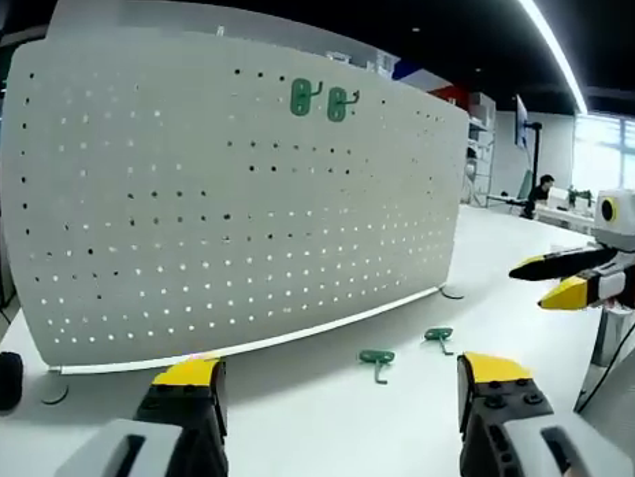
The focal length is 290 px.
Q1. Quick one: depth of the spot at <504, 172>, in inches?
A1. 174.5 in

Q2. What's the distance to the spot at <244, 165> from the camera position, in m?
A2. 0.293 m

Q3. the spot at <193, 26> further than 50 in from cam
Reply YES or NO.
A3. YES

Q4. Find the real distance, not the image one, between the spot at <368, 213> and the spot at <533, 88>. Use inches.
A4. 206.4 in

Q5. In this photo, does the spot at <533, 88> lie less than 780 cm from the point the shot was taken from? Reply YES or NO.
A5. YES

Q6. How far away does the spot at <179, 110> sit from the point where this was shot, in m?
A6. 0.241 m

